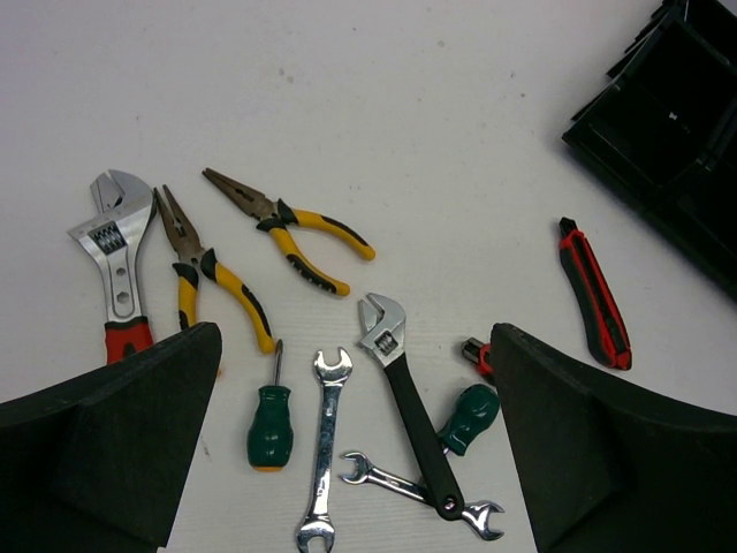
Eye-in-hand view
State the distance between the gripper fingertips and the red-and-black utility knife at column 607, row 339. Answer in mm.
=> 364 millimetres
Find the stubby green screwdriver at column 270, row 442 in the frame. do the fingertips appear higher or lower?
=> Higher
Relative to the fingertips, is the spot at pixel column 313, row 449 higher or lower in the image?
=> Lower
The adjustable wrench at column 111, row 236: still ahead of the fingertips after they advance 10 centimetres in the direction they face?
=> Yep
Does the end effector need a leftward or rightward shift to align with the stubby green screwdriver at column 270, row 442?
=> Left
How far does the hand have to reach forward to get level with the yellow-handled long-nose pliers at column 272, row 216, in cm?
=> 20.5 centimetres
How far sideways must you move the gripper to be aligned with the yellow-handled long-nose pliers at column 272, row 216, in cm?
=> Left by 7.8 centimetres
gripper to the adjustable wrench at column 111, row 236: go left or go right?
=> Left
